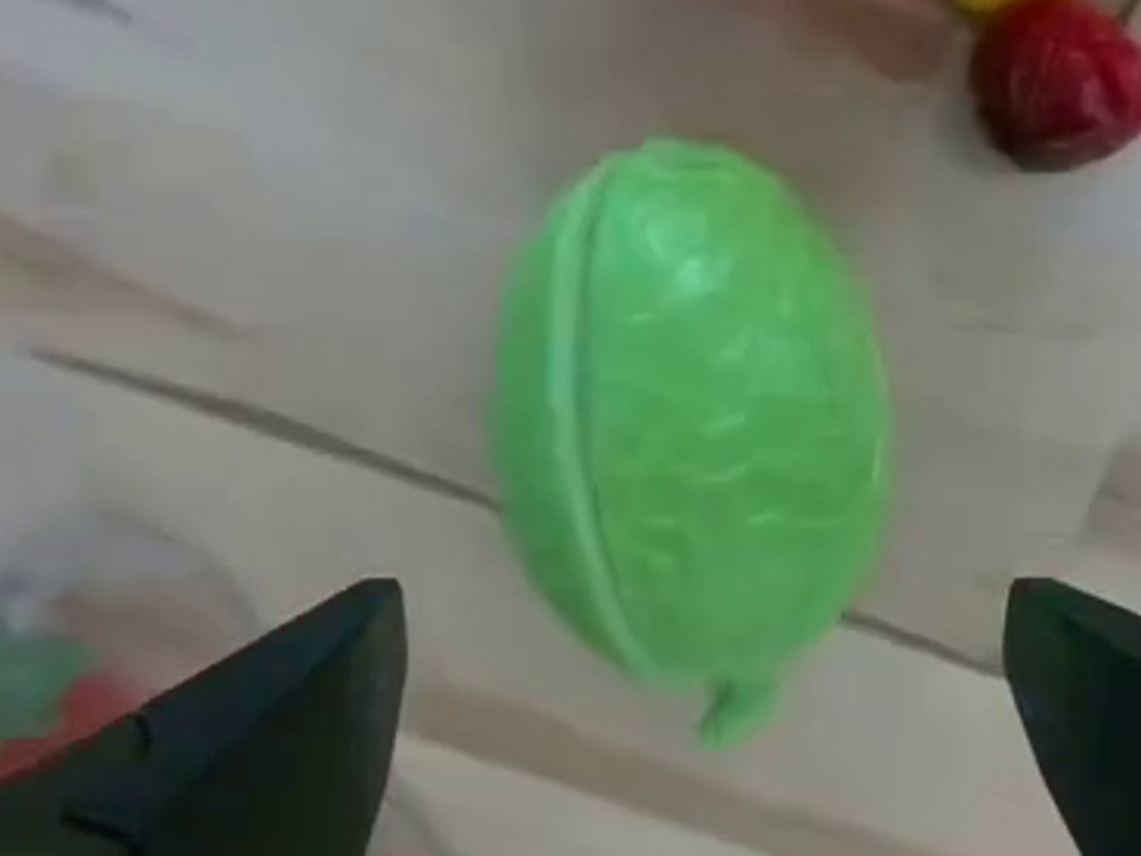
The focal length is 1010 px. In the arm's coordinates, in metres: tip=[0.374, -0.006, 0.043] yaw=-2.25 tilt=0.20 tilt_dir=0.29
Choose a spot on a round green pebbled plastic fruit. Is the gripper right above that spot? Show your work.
Round green pebbled plastic fruit: at (688, 394)
Going straight down, the gripper lands at: (740, 589)
Offset right in the picture ≈ -0.007 m
Offset up in the picture ≈ 0.023 m
Picture right, in the arm's axes = (cos(yaw), sin(yaw)) = (cos(-2.25), sin(-2.25)) = (-0.628, -0.778)
Picture up, in the arm's axes = (-sin(yaw), cos(yaw)) = (0.778, -0.628)
Move = offset right × picture right + offset up × picture up = -0.007 × (-0.628, -0.778) + 0.023 × (0.778, -0.628) = (0.022, -0.009) m
Target = tip + move = (0.374, -0.006) + (0.022, -0.009) = (0.396, -0.015) m
Distance to move = √(0.022² + (-0.009)²) = 0.024 m
Lined up (within 0.02 m)? 0.024 ≥ 0.02, so no
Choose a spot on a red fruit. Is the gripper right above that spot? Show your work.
Red fruit: at (1065, 81)
Going straight down, the gripper lands at: (740, 589)
Offset right in the picture ≈ 0.035 m
Offset up in the picture ≈ 0.058 m
Picture right, in the arm's axes = (cos(yaw), sin(yaw)) = (cos(-2.25), sin(-2.25)) = (-0.628, -0.778)
Picture up, in the arm's axes = (-sin(yaw), cos(yaw)) = (0.778, -0.628)
Move = offset right × picture right + offset up × picture up = 0.035 × (-0.628, -0.778) + 0.058 × (0.778, -0.628) = (0.023, -0.064) m
Target = tip + move = (0.374, -0.006) + (0.023, -0.064) = (0.397, -0.070) m
Distance to move = √(0.023² + (-0.064)²) = 0.068 m
Lined up (within 0.02 m)? 0.068 ≥ 0.02, so no
